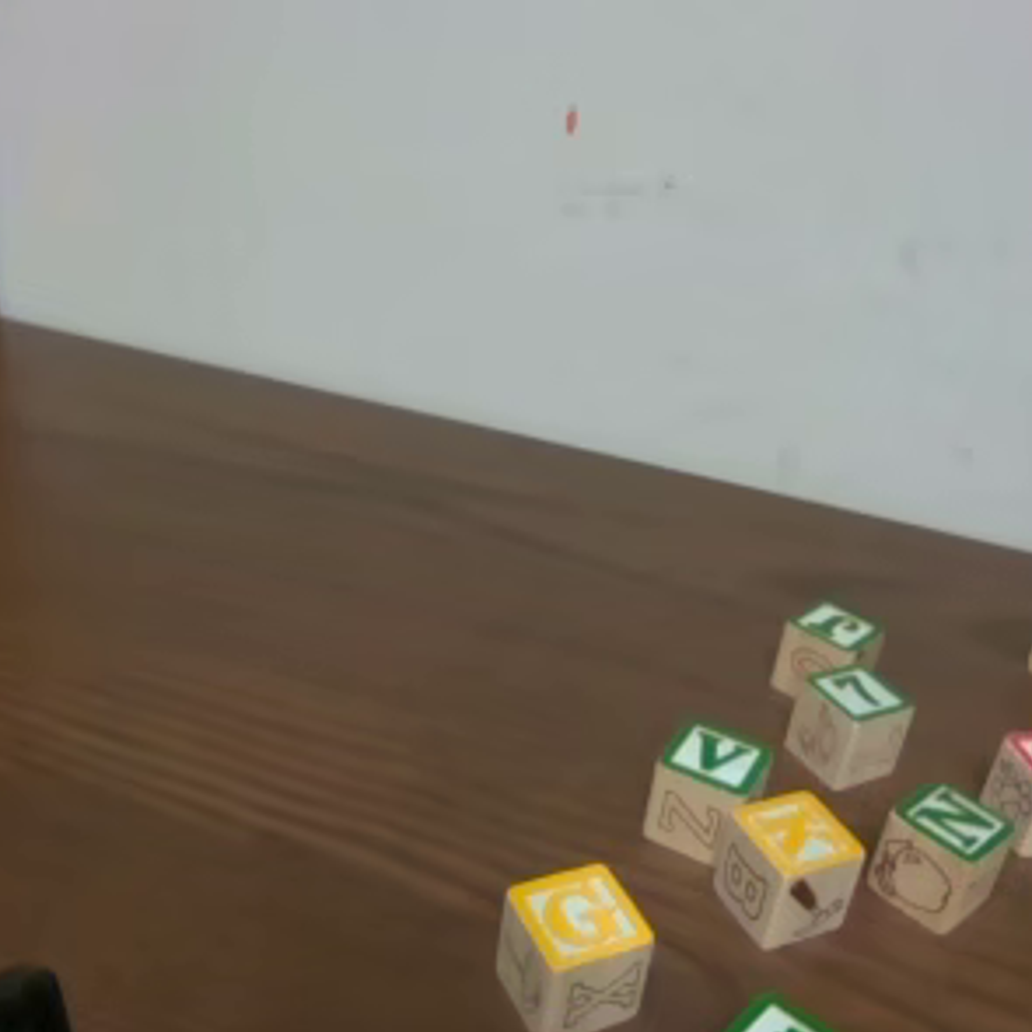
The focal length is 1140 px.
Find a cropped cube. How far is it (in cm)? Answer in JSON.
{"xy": [942, 851], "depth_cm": 33.4}
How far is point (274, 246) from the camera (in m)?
0.632
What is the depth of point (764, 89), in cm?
53.3
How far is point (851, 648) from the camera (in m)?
0.426
